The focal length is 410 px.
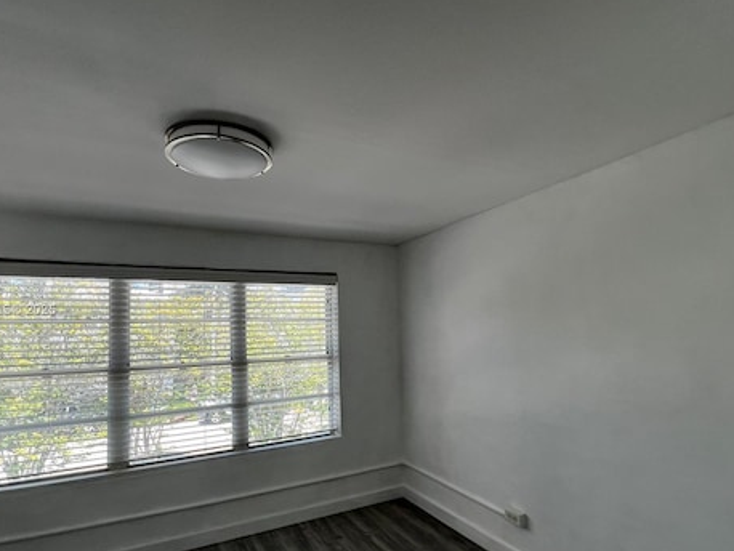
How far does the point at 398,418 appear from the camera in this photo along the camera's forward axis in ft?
11.7

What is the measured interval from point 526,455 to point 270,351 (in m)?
1.98

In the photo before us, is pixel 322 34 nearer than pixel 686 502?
Yes

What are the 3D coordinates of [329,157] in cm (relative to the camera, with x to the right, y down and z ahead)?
(-17, -52, 190)

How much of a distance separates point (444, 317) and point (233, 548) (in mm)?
2220

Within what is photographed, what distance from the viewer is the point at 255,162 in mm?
1710

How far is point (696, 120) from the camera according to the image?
5.48 ft

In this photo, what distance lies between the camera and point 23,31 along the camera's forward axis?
1090mm

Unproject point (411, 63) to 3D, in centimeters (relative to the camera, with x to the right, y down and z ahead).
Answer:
(13, -61, 127)

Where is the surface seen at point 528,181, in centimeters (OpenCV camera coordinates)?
(87, -49, 228)

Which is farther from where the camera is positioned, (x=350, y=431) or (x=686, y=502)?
(x=350, y=431)

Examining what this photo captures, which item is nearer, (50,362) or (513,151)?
(513,151)

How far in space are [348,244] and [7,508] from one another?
286 cm

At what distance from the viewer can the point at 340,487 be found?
10.6 feet

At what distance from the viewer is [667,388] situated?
1742 millimetres

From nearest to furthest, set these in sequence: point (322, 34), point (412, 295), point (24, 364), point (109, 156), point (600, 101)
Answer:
1. point (322, 34)
2. point (600, 101)
3. point (109, 156)
4. point (24, 364)
5. point (412, 295)

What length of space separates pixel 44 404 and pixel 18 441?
25 centimetres

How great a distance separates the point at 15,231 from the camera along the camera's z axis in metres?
2.52

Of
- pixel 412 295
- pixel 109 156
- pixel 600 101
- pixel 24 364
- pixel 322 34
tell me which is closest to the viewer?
pixel 322 34

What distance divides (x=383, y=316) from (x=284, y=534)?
189 cm

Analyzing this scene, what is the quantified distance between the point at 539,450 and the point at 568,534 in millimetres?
428

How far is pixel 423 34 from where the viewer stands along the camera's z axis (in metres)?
1.15

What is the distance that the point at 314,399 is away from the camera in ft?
11.0
